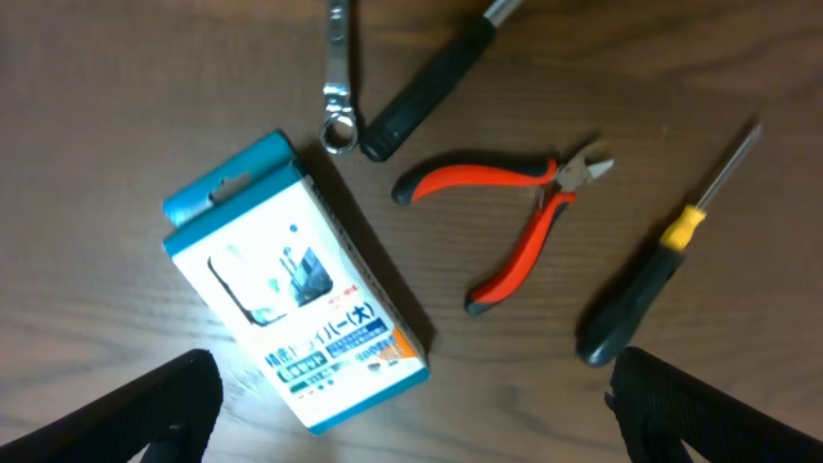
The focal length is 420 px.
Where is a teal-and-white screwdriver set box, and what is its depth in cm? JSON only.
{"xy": [261, 250], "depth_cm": 19.9}
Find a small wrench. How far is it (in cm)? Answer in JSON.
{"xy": [338, 85], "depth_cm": 19.1}
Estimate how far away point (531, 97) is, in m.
0.205
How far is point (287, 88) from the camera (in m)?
0.201
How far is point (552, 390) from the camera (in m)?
0.251
